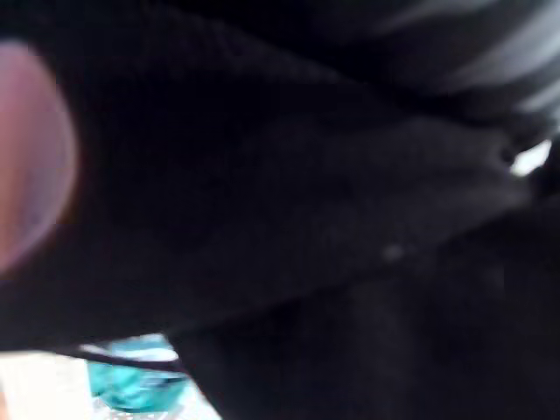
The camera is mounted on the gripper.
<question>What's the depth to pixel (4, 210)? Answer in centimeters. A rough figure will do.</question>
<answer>5 cm from the camera.</answer>
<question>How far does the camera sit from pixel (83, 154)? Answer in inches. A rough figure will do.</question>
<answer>Somewhere near 2 in.</answer>
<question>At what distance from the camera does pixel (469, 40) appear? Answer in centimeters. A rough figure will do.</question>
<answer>Approximately 4 cm.</answer>
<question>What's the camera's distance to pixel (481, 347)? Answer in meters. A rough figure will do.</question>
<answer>Around 0.05 m.</answer>
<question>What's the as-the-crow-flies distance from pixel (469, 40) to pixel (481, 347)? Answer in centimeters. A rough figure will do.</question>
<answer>5 cm</answer>
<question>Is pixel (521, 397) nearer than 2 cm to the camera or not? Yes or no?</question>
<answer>no</answer>
